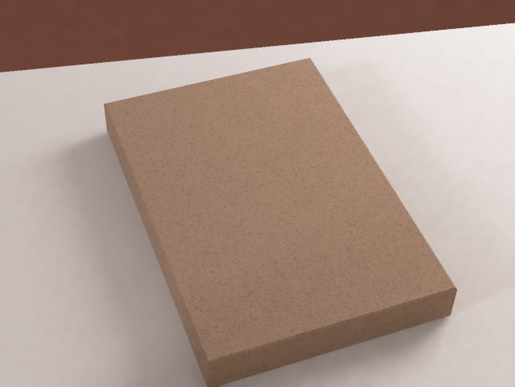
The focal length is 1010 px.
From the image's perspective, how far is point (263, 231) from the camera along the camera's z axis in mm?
453

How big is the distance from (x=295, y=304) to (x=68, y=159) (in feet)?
0.505

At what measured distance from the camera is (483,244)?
476 mm

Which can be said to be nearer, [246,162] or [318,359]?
[318,359]

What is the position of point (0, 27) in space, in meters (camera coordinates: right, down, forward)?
(-0.657, -0.424, 2.584)

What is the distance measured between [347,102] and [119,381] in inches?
8.10

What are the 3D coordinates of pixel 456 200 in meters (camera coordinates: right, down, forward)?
(0.098, 0.003, 0.496)

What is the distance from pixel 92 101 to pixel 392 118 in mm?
160

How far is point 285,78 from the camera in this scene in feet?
1.724

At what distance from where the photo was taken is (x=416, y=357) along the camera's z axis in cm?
43.2

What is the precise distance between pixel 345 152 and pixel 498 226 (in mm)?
81

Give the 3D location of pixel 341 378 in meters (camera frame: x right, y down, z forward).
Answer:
(0.035, 0.077, 0.424)

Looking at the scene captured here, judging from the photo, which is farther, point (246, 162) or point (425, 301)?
point (246, 162)

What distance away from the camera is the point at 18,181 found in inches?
19.63

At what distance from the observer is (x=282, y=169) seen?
1.574 ft

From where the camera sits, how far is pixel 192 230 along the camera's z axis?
45.2 centimetres

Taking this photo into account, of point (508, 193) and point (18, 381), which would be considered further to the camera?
point (508, 193)

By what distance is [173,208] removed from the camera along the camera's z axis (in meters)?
0.461

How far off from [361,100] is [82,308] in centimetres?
19.4

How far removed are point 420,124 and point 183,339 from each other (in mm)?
182

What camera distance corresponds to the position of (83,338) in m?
0.435
